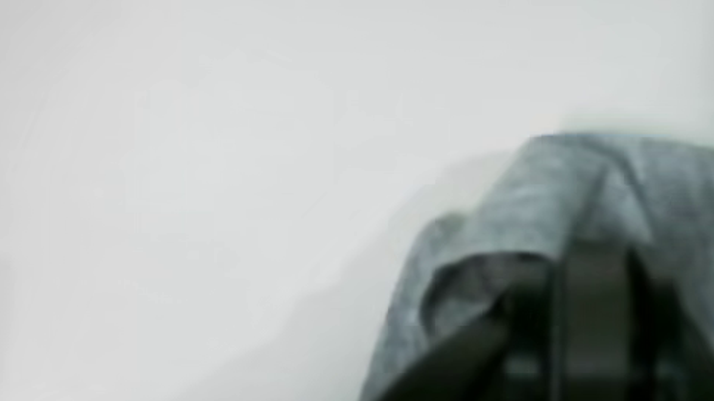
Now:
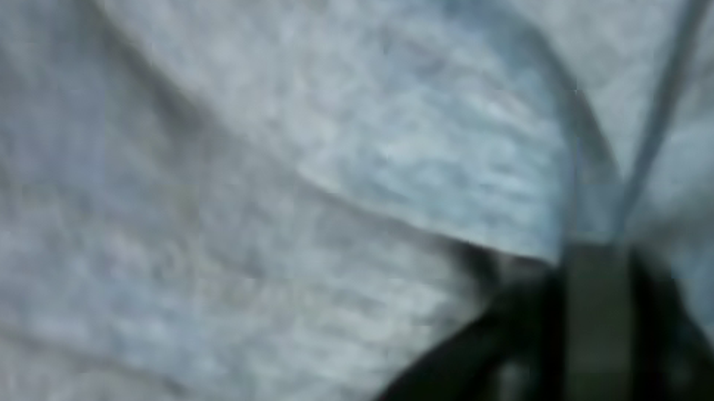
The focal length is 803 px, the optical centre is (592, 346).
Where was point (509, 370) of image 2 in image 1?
on the gripper
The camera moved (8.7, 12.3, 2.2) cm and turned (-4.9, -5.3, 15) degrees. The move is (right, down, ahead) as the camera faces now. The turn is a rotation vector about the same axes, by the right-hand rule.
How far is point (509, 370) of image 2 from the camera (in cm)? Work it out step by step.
In image 1: it moves with the camera, so can't triangulate
Depth by eye ≈ 9.6 cm
